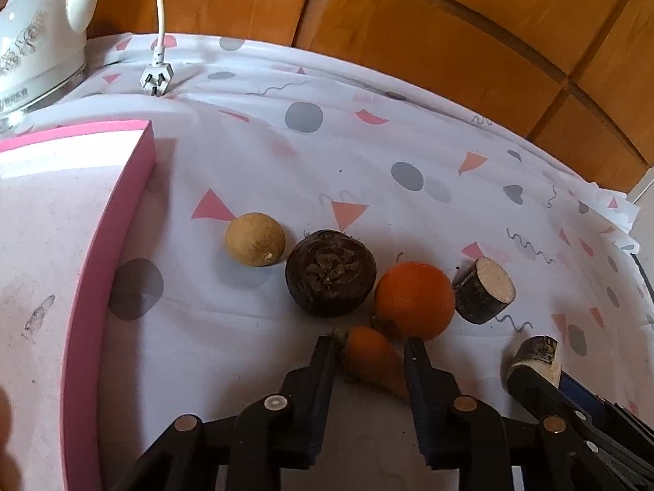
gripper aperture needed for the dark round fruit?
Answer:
Maybe 4.0 centimetres.
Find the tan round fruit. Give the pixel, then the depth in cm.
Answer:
(255, 238), 12.6 centimetres
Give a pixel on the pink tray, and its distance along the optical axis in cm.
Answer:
(121, 238), 10.5 centimetres
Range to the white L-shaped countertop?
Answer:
There isn't a white L-shaped countertop in this view.
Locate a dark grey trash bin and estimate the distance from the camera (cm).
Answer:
There isn't a dark grey trash bin in this view.
